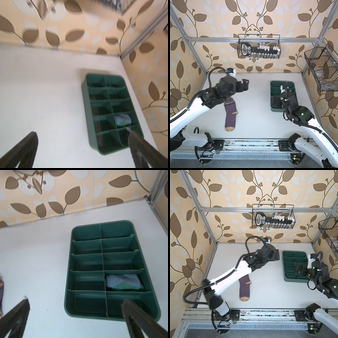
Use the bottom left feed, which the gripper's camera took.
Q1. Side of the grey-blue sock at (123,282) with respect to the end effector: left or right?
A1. Right

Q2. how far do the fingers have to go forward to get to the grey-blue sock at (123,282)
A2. 0.152 m

